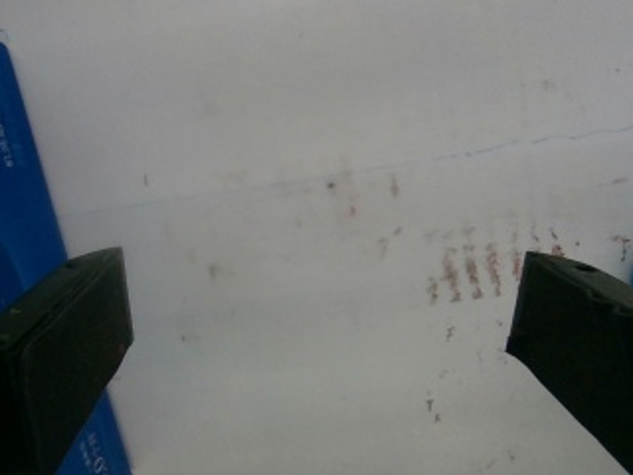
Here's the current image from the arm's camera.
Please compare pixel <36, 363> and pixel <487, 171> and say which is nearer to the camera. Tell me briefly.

The closer one is pixel <36, 363>.

